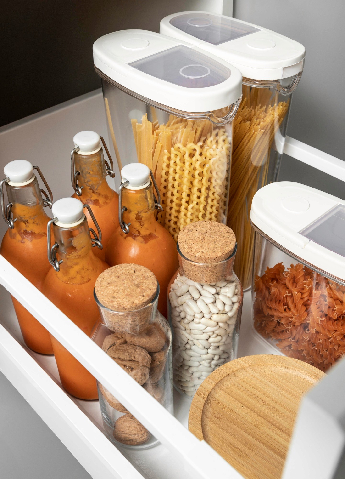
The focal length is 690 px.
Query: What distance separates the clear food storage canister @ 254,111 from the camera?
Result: Its depth is about 0.799 meters.
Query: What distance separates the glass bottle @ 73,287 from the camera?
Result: Its depth is about 0.691 meters.
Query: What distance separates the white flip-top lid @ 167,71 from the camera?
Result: Its depth is about 0.735 meters.
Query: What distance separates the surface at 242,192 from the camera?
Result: Its depth is about 0.836 meters.
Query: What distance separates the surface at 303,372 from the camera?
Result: Its depth is about 0.722 meters.
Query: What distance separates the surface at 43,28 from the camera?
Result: Its depth is about 0.973 meters.
